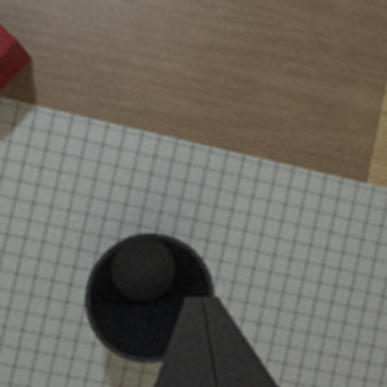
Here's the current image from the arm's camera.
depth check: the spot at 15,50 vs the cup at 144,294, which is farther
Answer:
the cup at 144,294
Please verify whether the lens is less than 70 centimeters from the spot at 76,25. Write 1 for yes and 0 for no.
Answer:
1
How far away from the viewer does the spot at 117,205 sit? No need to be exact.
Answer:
around 41 centimeters
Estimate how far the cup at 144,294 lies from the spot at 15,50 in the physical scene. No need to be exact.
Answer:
around 21 centimeters
